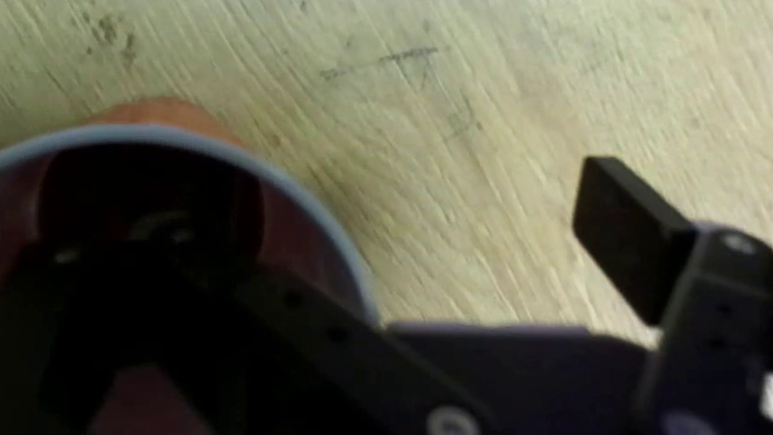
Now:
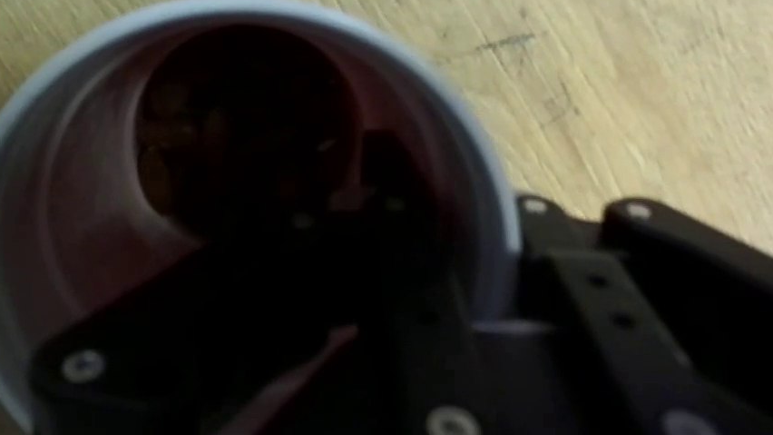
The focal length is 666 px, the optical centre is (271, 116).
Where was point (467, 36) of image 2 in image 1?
[371, 47]
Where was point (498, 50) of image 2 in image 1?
[401, 62]
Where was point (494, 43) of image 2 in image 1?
[397, 54]
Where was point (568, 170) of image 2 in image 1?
[471, 184]
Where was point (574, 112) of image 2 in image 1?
[477, 126]
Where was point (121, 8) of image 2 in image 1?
[24, 2]
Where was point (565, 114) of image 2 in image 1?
[468, 129]
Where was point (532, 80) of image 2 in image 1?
[435, 93]
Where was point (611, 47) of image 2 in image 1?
[512, 64]
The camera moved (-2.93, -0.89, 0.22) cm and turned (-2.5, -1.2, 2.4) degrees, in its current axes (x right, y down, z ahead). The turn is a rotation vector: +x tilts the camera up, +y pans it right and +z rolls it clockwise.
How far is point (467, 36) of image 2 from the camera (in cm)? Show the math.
Same point in image 1: (371, 47)
Lens distortion: small
Corrected for the turn = (371, 47) rotated by (2.5, 1.2, -2.4) degrees = (382, 13)
Shift in x = 382 - 467 = -85 px
Pixels from centre = 382 - 271 = 111 px
Depth = (focal length × move right - pixels from centre × move ahead) / shift = (666 × (-2.93) - 111 × 0.22) / (-85) = (-1951.38 - 24.42) / (-85) = -1975.8 / (-85) = 23.2 cm
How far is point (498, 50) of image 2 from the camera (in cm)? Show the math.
Same point in image 1: (401, 62)
Lens distortion: small
Corrected for the turn = (401, 62) rotated by (2.5, 1.2, -2.4) degrees = (413, 27)
Shift in x = 413 - 498 = -85 px
Pixels from centre = 413 - 271 = 142 px
Depth = (focal length × move right - pixels from centre × move ahead) / shift = (666 × (-2.93) - 142 × 0.22) / (-85) = (-1951.38 - 31.24) / (-85) = -1982.62 / (-85) = 23.3 cm
